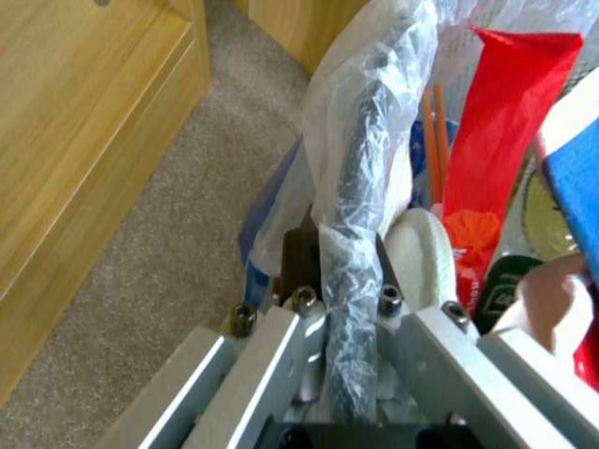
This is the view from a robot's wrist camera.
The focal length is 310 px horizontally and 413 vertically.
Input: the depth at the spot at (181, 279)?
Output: Approximately 0.330 m
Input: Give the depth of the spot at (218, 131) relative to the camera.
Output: Approximately 0.366 m
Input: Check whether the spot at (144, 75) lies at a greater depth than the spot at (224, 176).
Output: Nope
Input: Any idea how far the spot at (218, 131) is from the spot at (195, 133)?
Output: Approximately 0.027 m
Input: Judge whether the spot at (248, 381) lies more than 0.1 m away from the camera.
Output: Nope
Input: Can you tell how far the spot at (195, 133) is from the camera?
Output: Approximately 0.359 m
